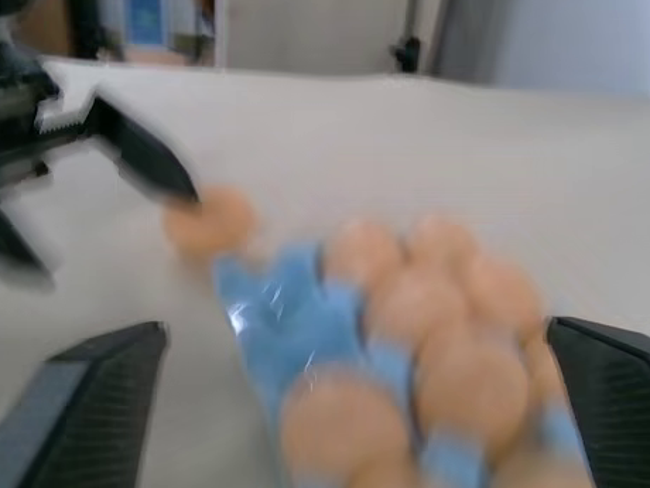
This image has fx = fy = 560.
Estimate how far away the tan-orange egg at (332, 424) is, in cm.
18.7
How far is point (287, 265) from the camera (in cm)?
26.2
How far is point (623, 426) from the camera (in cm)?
7.8
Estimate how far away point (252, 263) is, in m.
0.33
